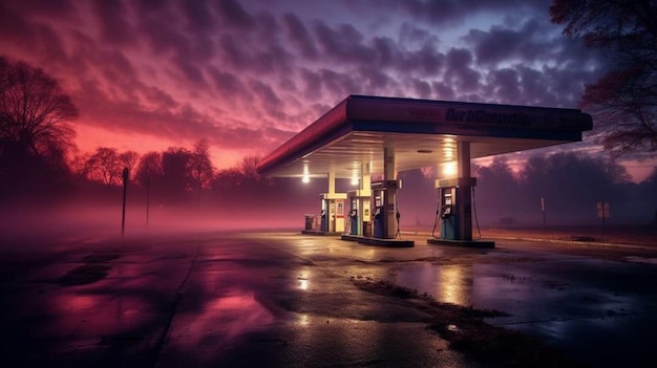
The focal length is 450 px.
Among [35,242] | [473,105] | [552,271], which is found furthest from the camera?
[35,242]

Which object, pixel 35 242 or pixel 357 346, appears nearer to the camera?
pixel 357 346

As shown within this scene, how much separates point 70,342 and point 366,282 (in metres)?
6.34

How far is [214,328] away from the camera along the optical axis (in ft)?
21.1

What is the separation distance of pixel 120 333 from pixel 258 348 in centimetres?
215

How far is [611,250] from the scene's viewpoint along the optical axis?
757 inches

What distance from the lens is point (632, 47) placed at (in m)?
25.7

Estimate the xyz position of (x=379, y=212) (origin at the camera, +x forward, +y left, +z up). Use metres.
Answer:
(22.34, -2.55, -1.42)

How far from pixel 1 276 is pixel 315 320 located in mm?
9816

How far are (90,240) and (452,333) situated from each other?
26517 millimetres

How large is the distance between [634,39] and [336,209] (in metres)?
20.8

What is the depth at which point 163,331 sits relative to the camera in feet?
20.6

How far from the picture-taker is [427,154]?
26.2 m

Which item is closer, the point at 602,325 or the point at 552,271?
the point at 602,325

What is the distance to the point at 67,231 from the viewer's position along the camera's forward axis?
1582 inches

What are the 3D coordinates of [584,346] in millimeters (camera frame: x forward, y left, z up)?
(5504, -3151, -2005)

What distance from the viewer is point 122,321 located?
22.7ft

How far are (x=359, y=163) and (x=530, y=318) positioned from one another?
74.9 ft

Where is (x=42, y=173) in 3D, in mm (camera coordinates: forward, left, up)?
(42219, 27045, 992)

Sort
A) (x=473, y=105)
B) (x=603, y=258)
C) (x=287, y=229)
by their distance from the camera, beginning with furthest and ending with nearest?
(x=287, y=229) > (x=473, y=105) > (x=603, y=258)

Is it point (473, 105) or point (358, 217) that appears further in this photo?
point (358, 217)

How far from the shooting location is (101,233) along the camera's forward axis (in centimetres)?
3666

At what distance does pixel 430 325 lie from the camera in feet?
21.4
